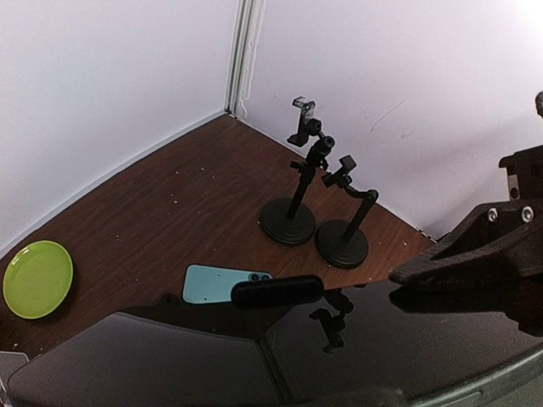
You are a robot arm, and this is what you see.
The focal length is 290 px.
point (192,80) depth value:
0.638 m.
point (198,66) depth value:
0.627 m.
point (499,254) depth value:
0.070 m.
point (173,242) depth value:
0.491 m.
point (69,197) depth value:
0.501 m.
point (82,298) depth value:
0.381 m.
